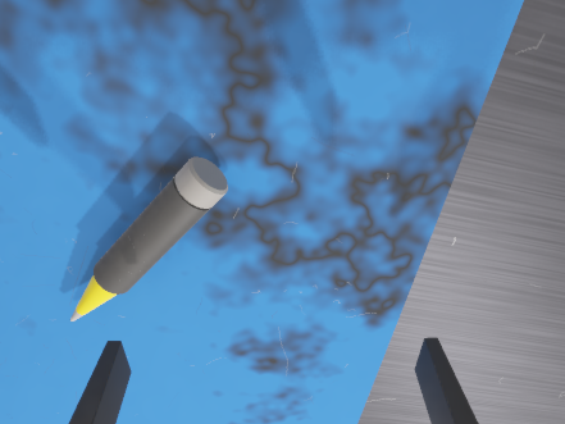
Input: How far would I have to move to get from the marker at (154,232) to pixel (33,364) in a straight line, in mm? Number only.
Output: 123
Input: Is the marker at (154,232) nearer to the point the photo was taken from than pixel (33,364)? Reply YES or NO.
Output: YES
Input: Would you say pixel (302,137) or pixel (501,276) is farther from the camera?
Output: pixel (501,276)
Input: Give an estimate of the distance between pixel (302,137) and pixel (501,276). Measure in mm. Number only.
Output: 111
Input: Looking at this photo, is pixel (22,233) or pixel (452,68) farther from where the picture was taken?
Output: pixel (22,233)
